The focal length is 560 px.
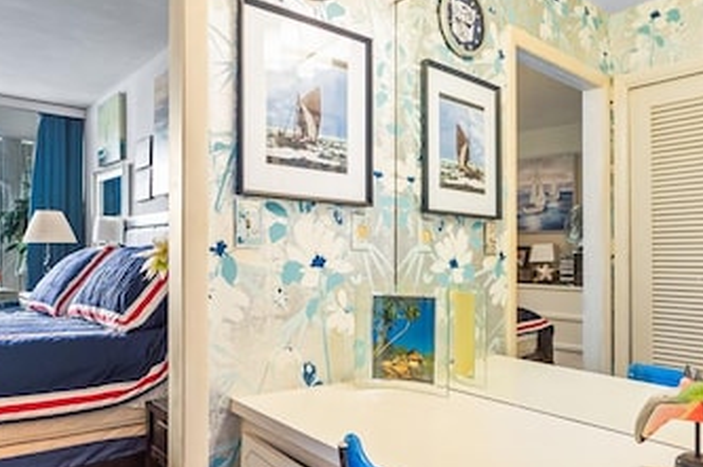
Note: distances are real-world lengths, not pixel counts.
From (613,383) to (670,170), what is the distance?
501 millimetres

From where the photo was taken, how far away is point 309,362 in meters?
1.65

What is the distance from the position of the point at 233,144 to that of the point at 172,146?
0.50ft

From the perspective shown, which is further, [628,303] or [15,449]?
[15,449]

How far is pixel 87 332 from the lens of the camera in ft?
7.71

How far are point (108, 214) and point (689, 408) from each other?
4842mm

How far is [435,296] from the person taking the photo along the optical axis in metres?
1.71

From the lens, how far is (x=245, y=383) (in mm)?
1539

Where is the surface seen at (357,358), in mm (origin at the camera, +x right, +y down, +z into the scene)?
(32, 395, 1744)

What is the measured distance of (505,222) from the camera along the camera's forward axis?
5.01 ft

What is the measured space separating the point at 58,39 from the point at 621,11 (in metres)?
3.80

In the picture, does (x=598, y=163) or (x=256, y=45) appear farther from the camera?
(x=256, y=45)

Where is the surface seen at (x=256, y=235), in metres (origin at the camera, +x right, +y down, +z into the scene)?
(-0.25, 0.01, 1.56)

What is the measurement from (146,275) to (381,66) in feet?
4.69

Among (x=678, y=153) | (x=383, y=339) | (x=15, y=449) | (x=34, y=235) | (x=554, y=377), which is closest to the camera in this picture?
(x=678, y=153)

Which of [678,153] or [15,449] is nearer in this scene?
[678,153]

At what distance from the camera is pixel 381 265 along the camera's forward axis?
180 cm

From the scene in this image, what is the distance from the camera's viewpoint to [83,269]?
3.35 metres

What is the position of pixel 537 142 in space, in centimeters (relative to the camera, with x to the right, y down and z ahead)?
(49, -23, 142)

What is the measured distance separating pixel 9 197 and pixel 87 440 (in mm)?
4100

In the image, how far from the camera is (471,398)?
58.6 inches

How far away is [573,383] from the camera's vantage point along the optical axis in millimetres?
1311

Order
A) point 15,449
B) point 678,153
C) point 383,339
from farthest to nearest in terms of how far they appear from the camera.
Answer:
1. point 15,449
2. point 383,339
3. point 678,153
